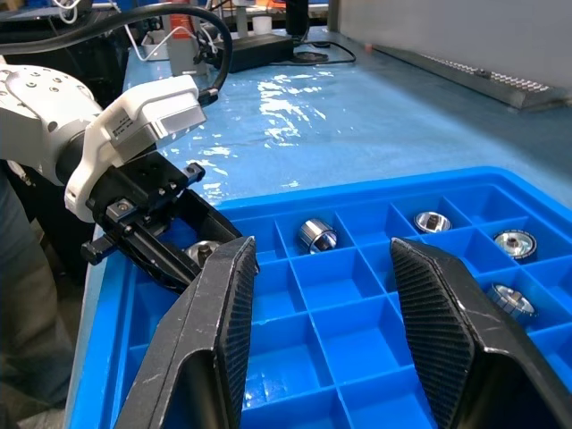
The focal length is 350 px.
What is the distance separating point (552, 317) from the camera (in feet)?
0.719

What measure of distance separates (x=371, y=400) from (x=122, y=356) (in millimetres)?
132

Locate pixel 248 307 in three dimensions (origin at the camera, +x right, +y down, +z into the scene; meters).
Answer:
(-0.007, 0.022, 0.086)

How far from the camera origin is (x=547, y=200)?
0.278m

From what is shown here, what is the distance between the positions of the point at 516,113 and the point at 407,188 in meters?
0.448

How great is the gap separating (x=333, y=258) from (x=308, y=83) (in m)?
0.572

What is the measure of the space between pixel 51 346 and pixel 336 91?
0.872 meters

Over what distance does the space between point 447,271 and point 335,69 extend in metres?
0.845

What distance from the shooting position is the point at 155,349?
6.4 cm

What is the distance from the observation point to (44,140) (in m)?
0.219

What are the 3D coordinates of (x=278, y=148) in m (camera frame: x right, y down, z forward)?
(-0.001, -0.092, 0.476)

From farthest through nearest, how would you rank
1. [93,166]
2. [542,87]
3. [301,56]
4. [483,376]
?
[301,56], [542,87], [93,166], [483,376]

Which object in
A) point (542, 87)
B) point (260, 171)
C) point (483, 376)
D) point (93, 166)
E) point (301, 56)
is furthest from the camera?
point (301, 56)

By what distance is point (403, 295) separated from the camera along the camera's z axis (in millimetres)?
95

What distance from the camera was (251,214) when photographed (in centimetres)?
27.2

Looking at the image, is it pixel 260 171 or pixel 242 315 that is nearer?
pixel 242 315

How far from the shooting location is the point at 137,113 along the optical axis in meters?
0.173

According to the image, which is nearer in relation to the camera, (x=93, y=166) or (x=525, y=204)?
(x=93, y=166)

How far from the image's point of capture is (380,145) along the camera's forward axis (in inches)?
19.12

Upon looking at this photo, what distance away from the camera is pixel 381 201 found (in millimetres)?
290

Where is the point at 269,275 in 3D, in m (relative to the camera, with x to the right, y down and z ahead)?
(-0.007, 0.041, 0.250)

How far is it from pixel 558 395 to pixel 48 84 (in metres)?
0.282

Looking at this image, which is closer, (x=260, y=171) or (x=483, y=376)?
(x=483, y=376)
